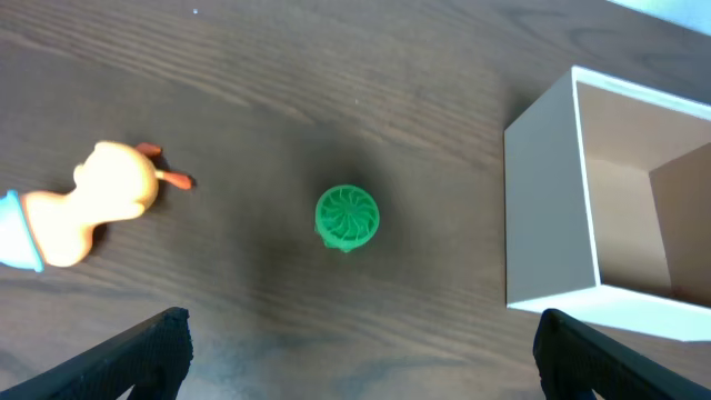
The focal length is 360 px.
**Dragging the yellow duck toy at pixel 50,220 to the left in the image: toward the centre or away from the centre?**
Away from the centre.

**To shove the yellow duck toy at pixel 50,220 toward the middle of the image, which side of it do you press on, right or left?**
Left.

**To turn away from the box at pixel 608,148, should the wrist camera pan left or right?**
Left.

